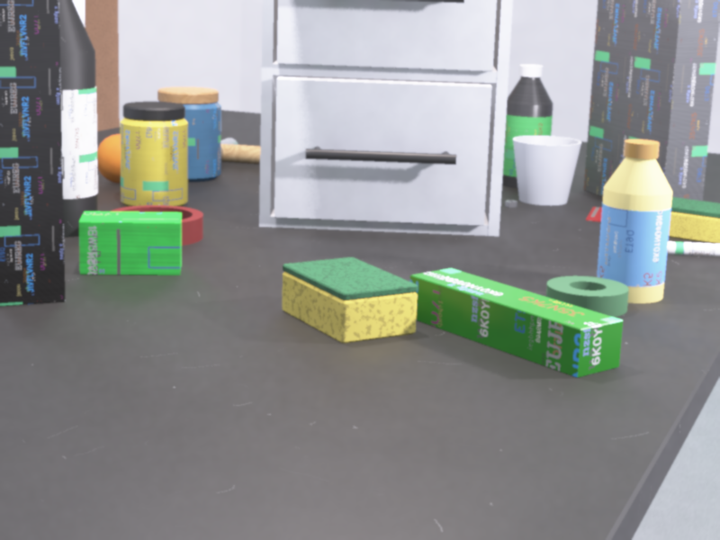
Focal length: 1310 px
Input: Could you estimate how far the spot at pixel (x=650, y=180) is from the camera? Report lengths in m.
Output: 1.14m
Input: Please identify which of the box at (x=130, y=243) and the cup at (x=544, y=168) is nearest the camera.
Output: the box
Input: Need the camera-distance difference: the spot at pixel (x=567, y=30) minus the sponge at (x=349, y=299). Report lengths in m.
Output: 4.26m
